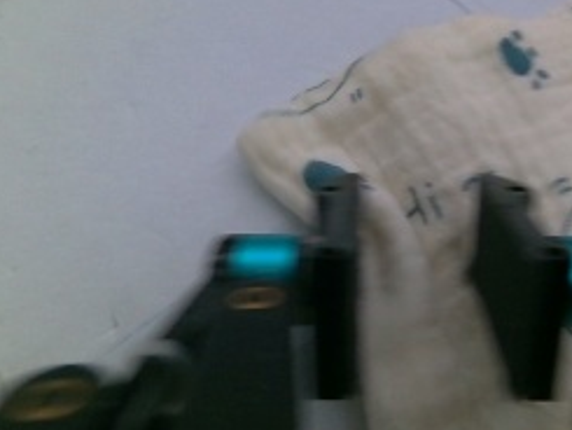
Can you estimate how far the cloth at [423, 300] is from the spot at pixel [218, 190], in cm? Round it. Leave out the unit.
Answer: 6
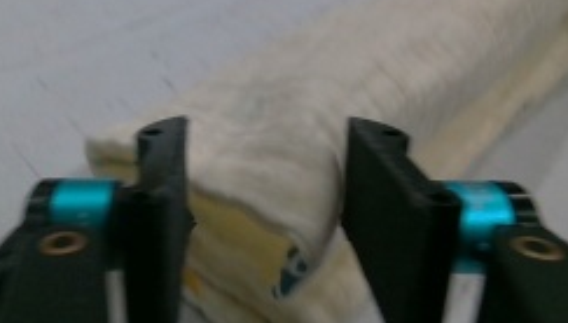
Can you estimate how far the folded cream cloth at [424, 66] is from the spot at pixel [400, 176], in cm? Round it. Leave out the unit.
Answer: 9
